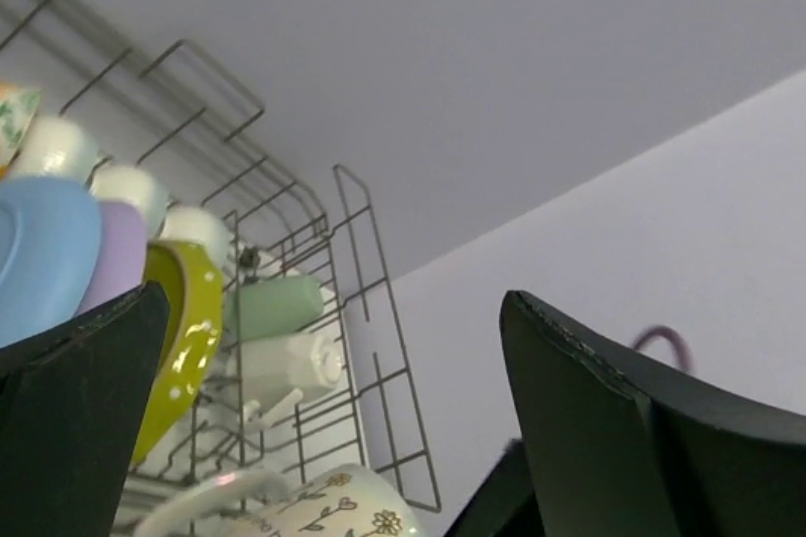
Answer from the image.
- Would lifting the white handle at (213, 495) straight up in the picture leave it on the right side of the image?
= no
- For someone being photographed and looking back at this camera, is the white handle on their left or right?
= right
